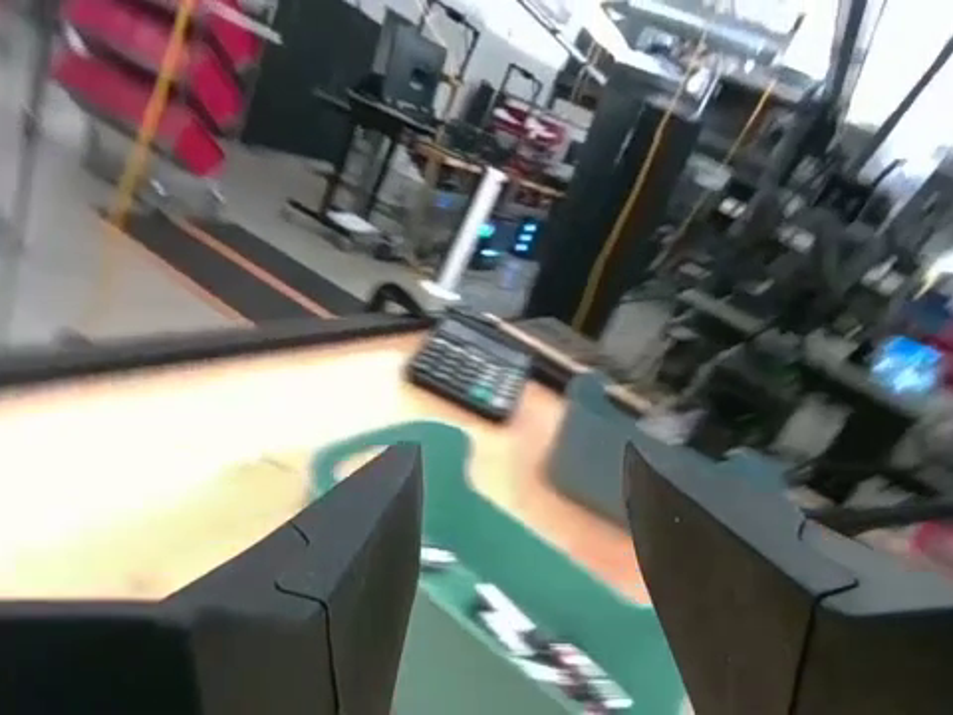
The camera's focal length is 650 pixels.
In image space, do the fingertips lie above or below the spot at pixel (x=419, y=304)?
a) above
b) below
b) below
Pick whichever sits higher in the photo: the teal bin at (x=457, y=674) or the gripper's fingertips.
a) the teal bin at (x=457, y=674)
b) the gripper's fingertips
b) the gripper's fingertips
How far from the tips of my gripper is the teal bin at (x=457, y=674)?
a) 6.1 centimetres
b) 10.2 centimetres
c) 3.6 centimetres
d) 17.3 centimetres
d) 17.3 centimetres
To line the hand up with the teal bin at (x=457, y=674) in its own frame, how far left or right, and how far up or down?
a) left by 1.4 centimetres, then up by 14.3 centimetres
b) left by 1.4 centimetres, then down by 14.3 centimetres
b) left by 1.4 centimetres, then down by 14.3 centimetres
